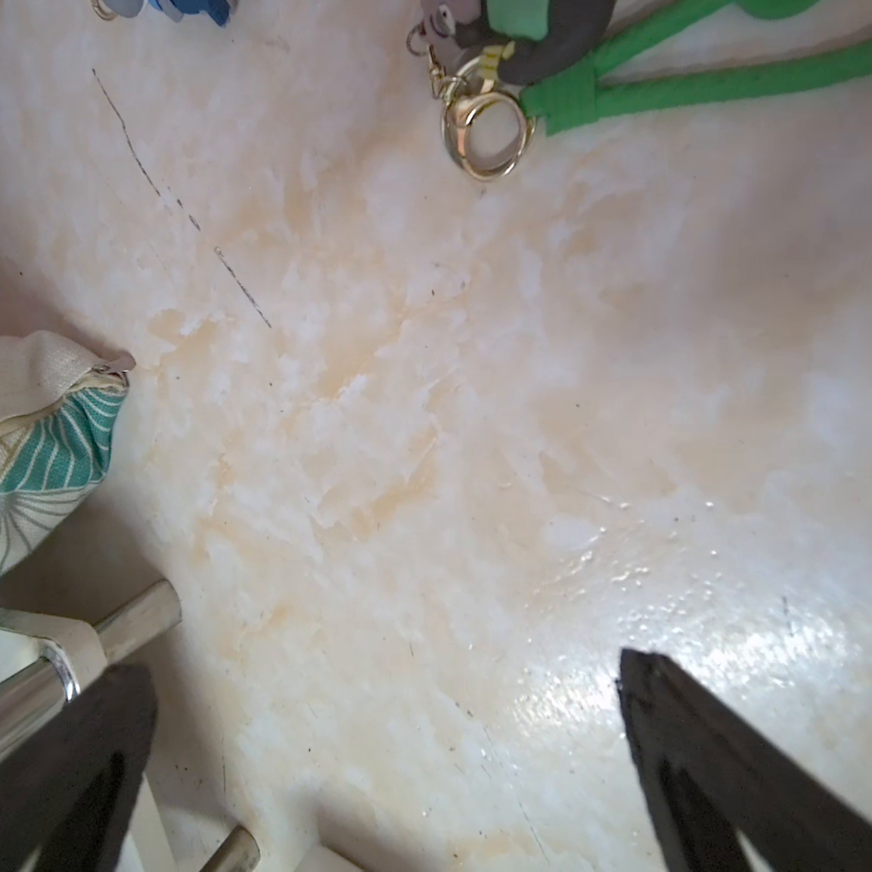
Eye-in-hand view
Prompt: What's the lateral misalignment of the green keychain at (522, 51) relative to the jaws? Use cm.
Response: Something like 3.5 cm to the right.

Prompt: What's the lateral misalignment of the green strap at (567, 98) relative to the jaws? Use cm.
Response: Something like 4.8 cm to the right.

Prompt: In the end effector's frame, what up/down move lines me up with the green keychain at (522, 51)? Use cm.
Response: It's 10.7 cm up in the gripper's frame.

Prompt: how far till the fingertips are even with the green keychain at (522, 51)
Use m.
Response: 0.095 m in the pointing direction.

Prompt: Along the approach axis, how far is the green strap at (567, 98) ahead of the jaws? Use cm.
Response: The green strap at (567, 98) is 9.5 cm ahead.

